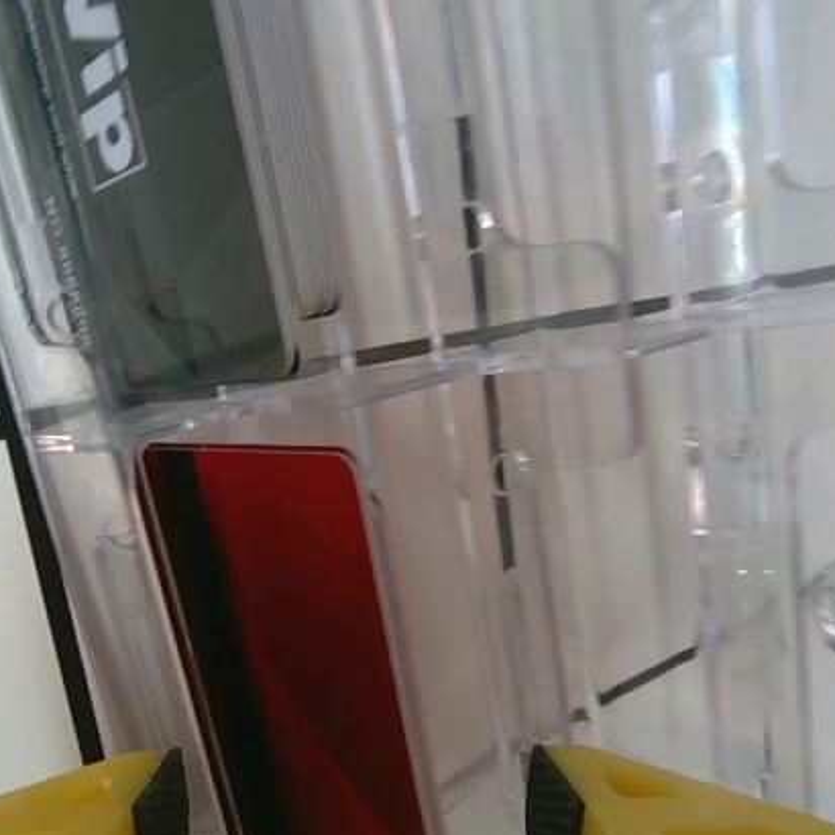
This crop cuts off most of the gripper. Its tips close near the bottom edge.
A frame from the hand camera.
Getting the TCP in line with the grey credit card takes 29 millimeters to the left and 74 millimeters up.
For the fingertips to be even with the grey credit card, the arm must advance 42 millimeters.
